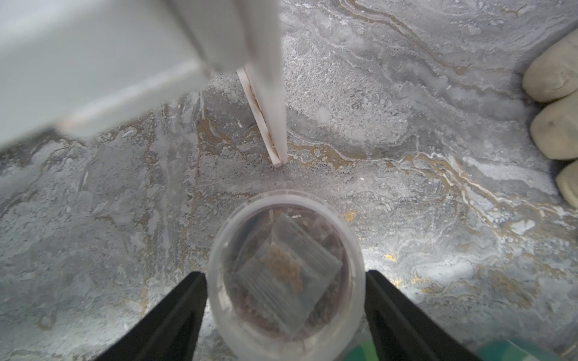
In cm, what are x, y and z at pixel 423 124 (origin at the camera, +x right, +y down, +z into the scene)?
(10.5, -3.2, 15.3)

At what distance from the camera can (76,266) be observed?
15.5 cm

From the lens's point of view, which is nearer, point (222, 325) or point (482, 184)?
point (222, 325)

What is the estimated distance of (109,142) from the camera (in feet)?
0.54

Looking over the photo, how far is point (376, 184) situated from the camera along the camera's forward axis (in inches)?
5.91

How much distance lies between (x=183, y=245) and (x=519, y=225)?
0.24m

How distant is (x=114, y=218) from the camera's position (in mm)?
158

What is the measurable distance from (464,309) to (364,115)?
14.5 centimetres

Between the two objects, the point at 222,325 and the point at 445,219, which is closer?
the point at 222,325

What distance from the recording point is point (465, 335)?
13.7 centimetres

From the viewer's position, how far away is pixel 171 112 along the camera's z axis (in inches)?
6.44

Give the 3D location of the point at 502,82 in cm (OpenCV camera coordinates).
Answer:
(16.6, -6.2, 15.3)

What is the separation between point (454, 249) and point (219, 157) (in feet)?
0.60

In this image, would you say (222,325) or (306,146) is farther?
(306,146)

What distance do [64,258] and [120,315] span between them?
61mm

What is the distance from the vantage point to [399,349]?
7.5 centimetres

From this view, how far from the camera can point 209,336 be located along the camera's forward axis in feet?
0.48
